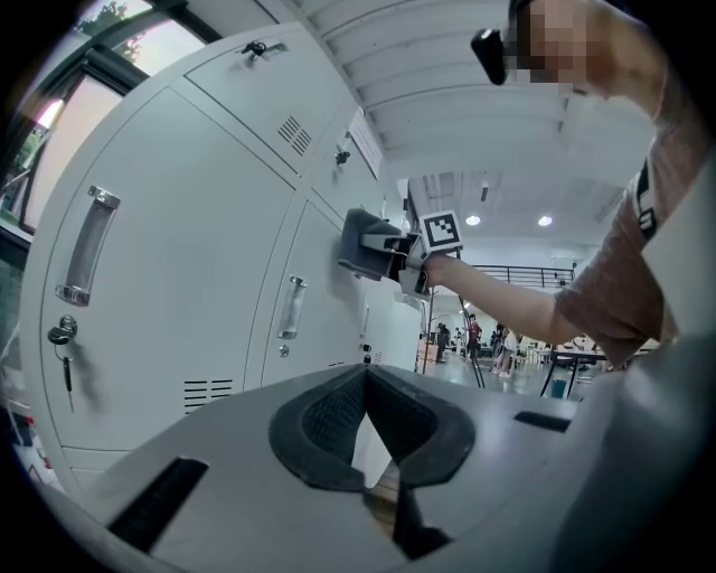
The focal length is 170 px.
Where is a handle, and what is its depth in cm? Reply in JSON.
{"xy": [297, 285], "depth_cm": 29.0}
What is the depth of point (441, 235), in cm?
26.2
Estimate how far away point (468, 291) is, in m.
0.286
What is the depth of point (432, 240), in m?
0.266
